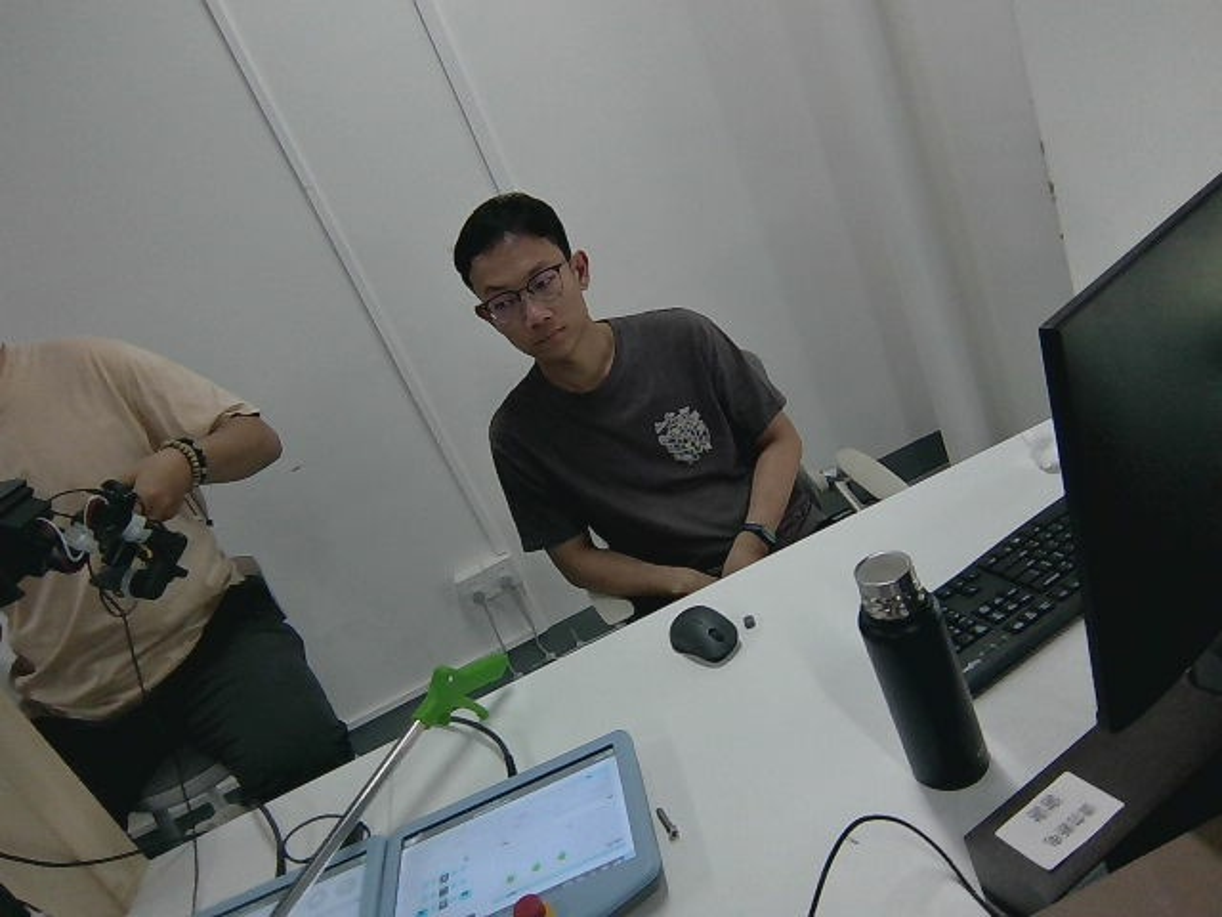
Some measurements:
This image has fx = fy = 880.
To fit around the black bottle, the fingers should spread 6 cm.
